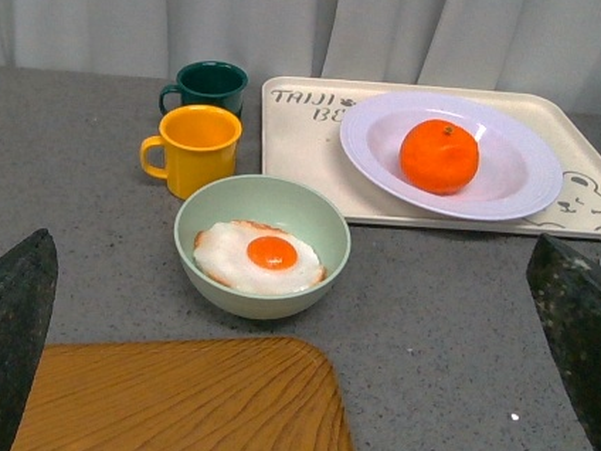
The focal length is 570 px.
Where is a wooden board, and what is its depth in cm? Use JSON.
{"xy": [244, 407], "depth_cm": 35.9}
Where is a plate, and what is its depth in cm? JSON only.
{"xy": [515, 185], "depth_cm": 58.6}
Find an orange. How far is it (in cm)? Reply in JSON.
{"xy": [440, 153], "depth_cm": 53.8}
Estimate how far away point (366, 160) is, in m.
0.576
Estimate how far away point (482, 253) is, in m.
0.514
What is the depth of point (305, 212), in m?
0.482
